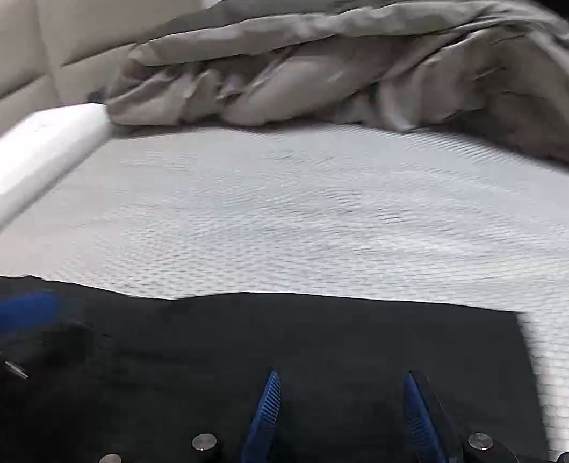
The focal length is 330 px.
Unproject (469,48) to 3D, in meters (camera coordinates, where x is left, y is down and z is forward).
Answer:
(-0.272, -0.311, 0.418)

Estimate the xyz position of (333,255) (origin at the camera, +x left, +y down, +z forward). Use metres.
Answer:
(-0.041, 0.020, 0.278)

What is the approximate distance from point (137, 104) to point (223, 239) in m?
0.550

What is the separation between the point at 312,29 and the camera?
487 mm

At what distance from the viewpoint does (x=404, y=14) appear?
1.389 feet

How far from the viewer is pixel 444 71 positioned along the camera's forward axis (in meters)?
0.464

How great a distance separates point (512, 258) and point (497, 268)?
2.5cm

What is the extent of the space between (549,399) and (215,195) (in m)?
0.387

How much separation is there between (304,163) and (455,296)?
280 mm

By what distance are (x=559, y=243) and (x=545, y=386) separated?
0.186 meters

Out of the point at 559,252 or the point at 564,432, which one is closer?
the point at 564,432

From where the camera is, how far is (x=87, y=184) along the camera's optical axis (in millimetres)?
530

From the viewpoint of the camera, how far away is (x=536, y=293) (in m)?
0.210

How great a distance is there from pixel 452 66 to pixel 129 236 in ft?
1.731

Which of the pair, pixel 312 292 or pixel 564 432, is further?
pixel 312 292

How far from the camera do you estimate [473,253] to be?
0.259 metres

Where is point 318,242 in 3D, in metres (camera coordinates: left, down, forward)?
(-0.030, 0.010, 0.295)

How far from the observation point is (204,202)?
0.388m

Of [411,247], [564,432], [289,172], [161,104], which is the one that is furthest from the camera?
[161,104]

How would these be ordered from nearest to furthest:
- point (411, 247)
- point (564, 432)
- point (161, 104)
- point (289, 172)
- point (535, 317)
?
point (564, 432)
point (535, 317)
point (411, 247)
point (289, 172)
point (161, 104)

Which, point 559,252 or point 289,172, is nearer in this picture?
point 559,252

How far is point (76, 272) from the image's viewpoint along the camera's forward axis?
0.320 m

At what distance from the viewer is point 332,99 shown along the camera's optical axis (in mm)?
571
